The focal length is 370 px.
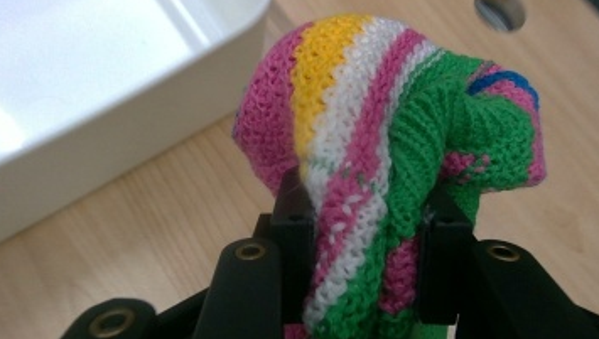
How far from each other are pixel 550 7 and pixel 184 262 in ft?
1.248

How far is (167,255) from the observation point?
22.6 centimetres

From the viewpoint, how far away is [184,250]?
8.95 inches

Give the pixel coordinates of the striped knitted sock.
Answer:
(400, 145)

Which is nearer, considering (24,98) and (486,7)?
(24,98)

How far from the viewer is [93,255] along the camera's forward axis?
22.1 cm

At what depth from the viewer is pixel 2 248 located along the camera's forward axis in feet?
0.710

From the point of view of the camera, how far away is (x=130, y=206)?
0.232m

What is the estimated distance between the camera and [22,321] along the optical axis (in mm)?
207

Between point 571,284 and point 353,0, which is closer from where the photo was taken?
point 571,284

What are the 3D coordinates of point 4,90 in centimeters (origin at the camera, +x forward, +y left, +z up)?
(24.5, 18.9, 5.1)

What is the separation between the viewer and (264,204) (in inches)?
9.51

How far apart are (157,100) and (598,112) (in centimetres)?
34.5

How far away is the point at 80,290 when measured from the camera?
21.5cm

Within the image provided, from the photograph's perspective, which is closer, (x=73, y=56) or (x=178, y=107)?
(x=178, y=107)

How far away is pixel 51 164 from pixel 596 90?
400 millimetres

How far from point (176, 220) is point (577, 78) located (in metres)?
0.347

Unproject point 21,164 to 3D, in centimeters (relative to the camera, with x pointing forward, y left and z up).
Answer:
(15.5, 11.4, 0.2)
